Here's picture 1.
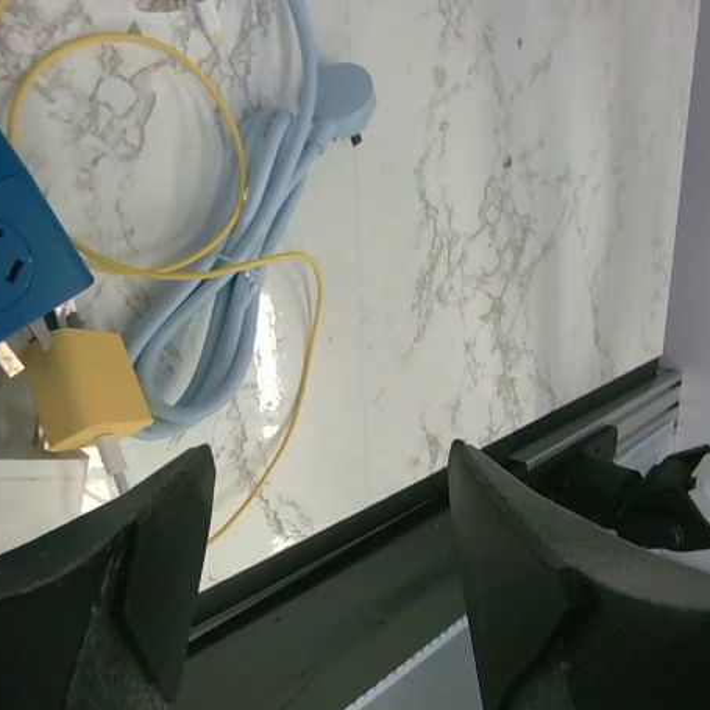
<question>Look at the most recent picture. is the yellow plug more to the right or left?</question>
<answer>left</answer>
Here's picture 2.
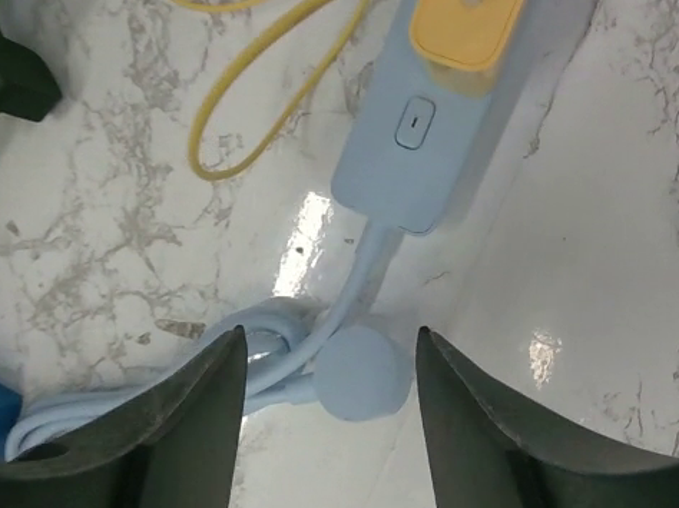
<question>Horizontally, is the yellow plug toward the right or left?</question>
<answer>right</answer>
